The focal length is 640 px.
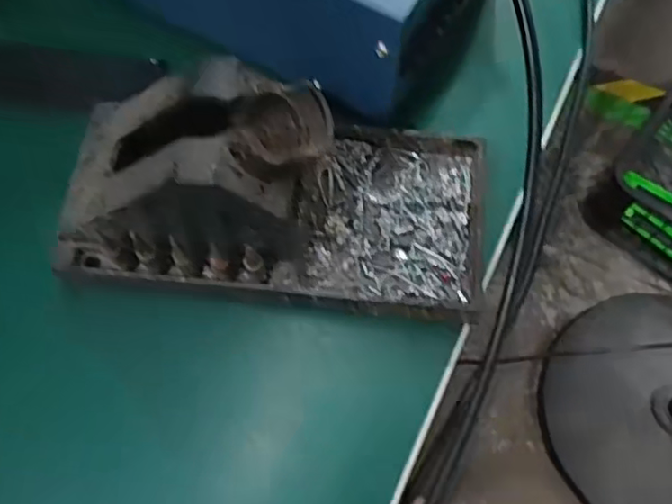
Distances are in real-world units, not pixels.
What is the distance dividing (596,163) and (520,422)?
1.550 ft

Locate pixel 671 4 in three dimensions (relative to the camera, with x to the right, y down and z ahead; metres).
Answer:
(0.638, -0.471, 1.217)

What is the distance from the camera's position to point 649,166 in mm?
1102

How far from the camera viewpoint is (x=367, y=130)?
0.258 m

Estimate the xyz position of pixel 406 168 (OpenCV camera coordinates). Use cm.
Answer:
(2.9, -3.4, 26.3)

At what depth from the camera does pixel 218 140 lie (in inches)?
7.65

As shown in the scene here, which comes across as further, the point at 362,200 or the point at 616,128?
the point at 616,128

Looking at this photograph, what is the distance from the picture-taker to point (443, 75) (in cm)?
27.6

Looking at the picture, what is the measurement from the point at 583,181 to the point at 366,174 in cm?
94.3

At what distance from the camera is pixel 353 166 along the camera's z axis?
0.863ft

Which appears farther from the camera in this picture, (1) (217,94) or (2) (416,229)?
(2) (416,229)

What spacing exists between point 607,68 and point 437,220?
1101 millimetres

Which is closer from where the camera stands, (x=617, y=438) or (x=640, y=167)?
(x=617, y=438)

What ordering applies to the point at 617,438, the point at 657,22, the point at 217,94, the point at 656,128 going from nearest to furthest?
1. the point at 217,94
2. the point at 617,438
3. the point at 656,128
4. the point at 657,22

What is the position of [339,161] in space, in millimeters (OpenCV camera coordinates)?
(1, -37, 263)

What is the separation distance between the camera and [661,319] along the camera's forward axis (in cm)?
95.2

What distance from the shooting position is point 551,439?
0.929m

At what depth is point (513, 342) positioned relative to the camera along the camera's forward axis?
3.284 ft

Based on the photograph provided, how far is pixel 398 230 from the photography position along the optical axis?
0.252 metres

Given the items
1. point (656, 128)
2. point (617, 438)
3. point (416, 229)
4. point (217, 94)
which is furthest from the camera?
point (656, 128)

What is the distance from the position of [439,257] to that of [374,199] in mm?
35

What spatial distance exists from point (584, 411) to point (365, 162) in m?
0.800

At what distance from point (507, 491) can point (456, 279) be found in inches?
31.13
